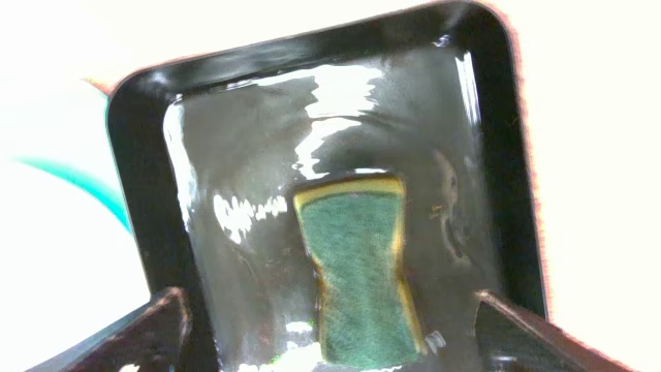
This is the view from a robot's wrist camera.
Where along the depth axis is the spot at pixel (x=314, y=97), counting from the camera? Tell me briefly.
Approximately 18.0cm.
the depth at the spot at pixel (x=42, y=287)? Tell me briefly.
Roughly 20.5cm from the viewpoint.
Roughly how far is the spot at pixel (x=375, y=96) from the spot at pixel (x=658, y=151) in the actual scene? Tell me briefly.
15.3cm
